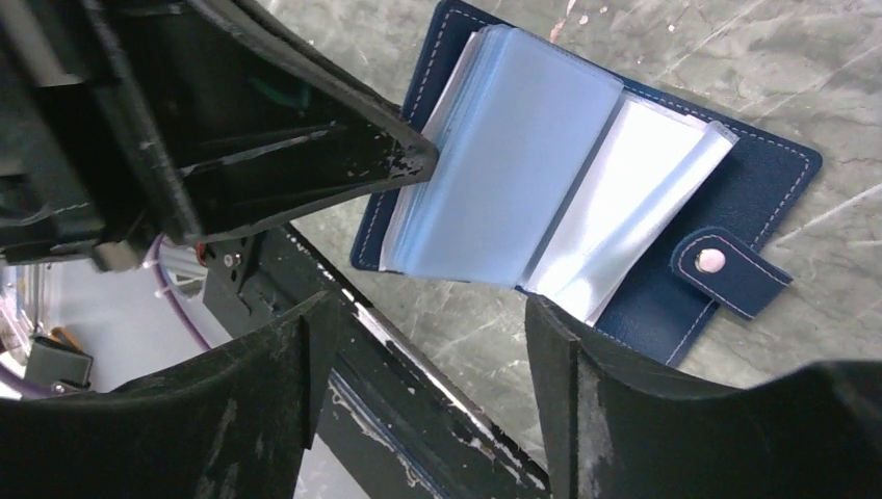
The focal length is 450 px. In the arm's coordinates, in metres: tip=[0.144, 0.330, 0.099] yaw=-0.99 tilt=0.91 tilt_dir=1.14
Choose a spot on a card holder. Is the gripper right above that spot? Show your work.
Card holder: pixel (669, 296)
Going straight down, the gripper lands at: (504, 278)
Error right in the image ≈ 0.059 m
Error up in the image ≈ -0.007 m
Image right, in the arm's axes = (cos(yaw), sin(yaw)) = (cos(-0.99), sin(-0.99)) = (0.549, -0.836)
Image up, in the arm's axes = (-sin(yaw), cos(yaw)) = (0.836, 0.549)
Move = error right · image right + error up · image up = 0.059 · (0.549, -0.836) + (-0.007) · (0.836, 0.549) = (0.027, -0.053) m
New position = tip + move = (0.144, 0.330) + (0.027, -0.053) = (0.171, 0.277) m
Length of the move = √(0.027² + (-0.053)²) = 0.059 m
Lined up (within 0.02 m)? 0.059 ≥ 0.02, so no
